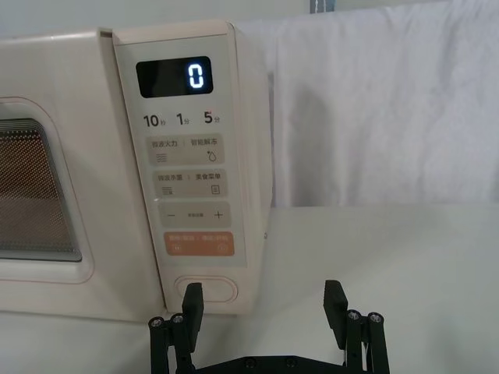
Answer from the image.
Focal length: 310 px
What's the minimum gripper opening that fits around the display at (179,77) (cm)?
Probably around 2.3 centimetres.
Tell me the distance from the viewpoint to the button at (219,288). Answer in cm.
It's about 26.8 centimetres away.
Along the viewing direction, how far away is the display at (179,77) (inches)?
It's about 8.1 inches away.
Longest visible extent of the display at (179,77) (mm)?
Best guess, 51 millimetres.
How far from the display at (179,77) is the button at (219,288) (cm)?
Around 17.5 centimetres.
